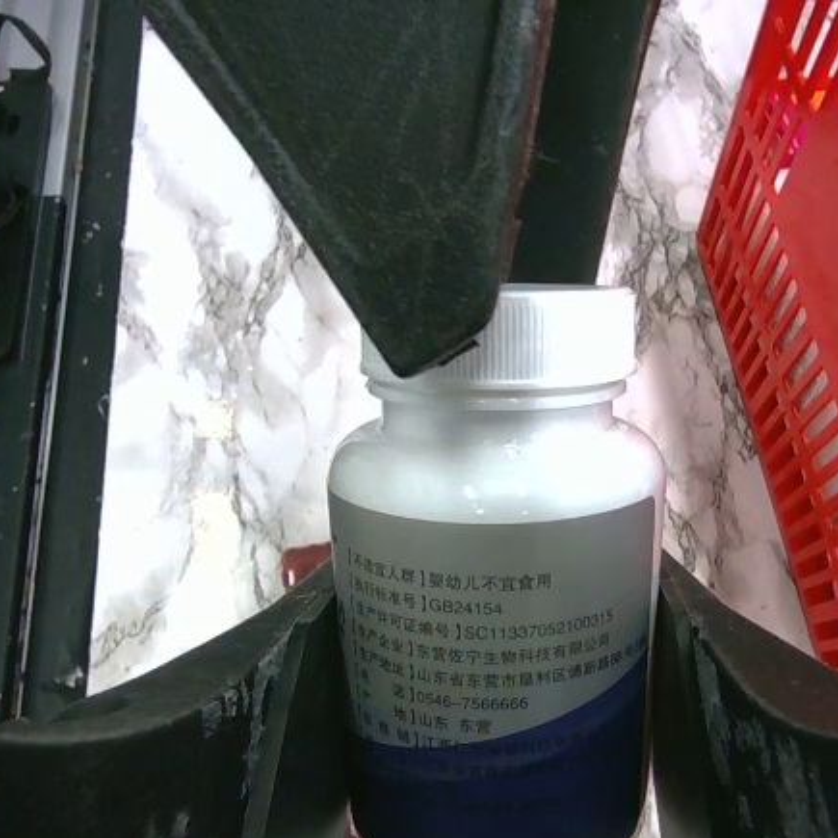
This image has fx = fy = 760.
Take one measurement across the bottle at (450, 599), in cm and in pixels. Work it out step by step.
Real size: about 4.6 cm
Edges: (338, 599), (655, 599)
Apparent size = 655 - 338 = 317 px
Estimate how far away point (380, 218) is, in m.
0.075
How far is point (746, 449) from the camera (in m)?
0.443
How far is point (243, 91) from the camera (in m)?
0.072
